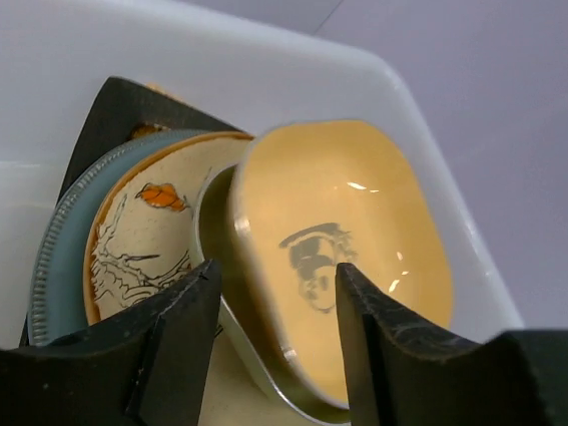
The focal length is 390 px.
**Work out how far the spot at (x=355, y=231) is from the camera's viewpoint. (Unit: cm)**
24.1 centimetres.

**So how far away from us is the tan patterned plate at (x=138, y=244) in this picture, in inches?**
7.4 inches.

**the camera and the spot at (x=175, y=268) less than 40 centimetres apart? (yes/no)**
Yes.

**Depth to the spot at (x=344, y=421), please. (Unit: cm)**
17.8 centimetres.

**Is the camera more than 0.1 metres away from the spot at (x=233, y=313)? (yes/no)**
Yes.

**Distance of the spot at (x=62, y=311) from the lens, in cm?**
15.5 centimetres.

